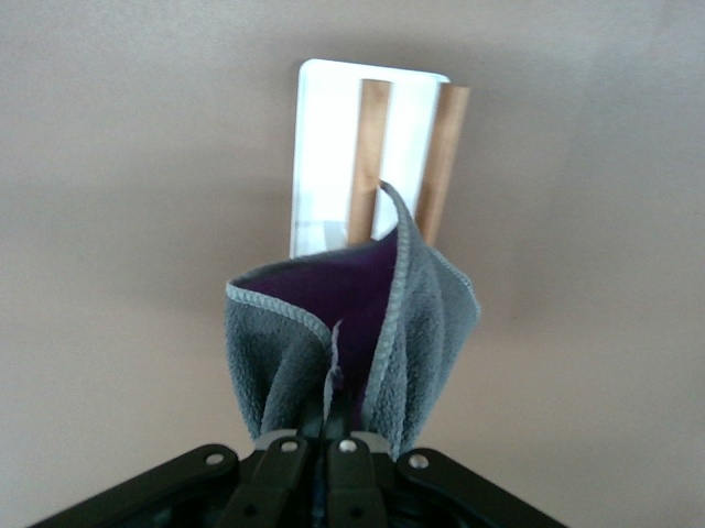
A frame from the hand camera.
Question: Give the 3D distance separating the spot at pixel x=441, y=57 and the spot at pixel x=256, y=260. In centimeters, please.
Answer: 21.1 cm

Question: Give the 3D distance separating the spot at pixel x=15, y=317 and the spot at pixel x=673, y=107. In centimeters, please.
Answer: 56.6 cm

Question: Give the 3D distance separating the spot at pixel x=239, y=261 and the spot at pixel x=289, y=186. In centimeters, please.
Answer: 7.8 cm

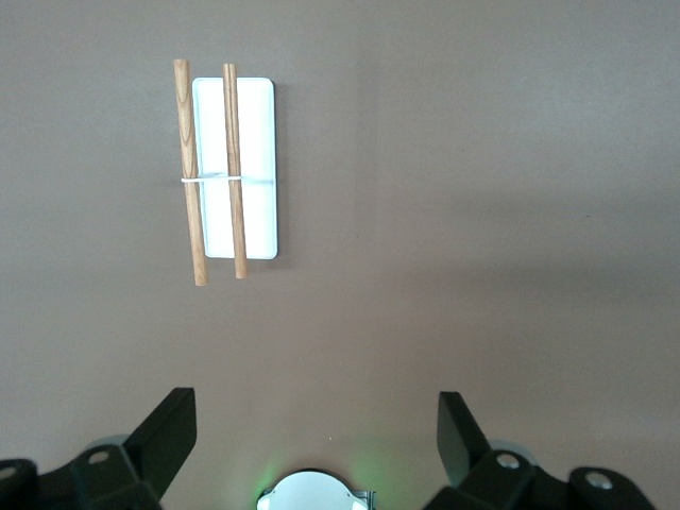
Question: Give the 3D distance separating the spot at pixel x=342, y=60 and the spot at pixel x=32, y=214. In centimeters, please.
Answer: 49.3 cm

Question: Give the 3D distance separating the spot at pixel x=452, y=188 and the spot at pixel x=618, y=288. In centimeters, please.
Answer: 28.0 cm

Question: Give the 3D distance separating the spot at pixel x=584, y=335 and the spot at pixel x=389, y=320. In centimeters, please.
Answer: 28.6 cm

